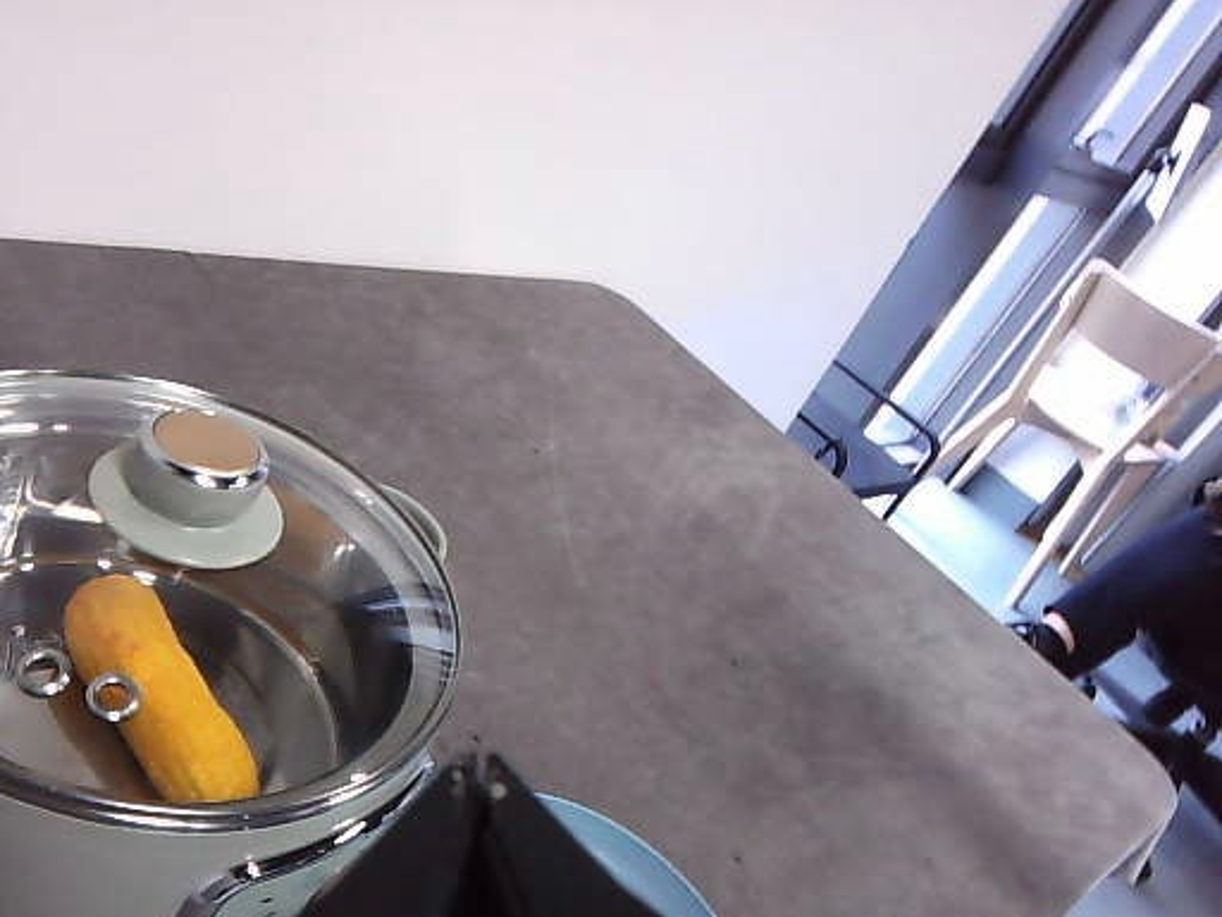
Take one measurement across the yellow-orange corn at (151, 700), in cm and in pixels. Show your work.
Physical size: about 3.7 cm
Opposite edges: (116, 723), (199, 671)
Size in the image = sqrt((199 - 116)^2 + (723 - 671)^2) = 98 px
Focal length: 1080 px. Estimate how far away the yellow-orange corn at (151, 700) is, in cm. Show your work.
Distance from the camera = focal length * physical size / size in the image = 1080 * 3.7 / 98 = 40.8 cm
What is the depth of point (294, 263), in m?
0.964
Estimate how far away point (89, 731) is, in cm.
48.1
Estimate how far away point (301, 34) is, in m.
0.832
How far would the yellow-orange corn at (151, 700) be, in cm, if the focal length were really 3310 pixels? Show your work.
Distance from the camera = focal length * physical size / size in the image = 3310 * 3.7 / 98 = 125.0 cm
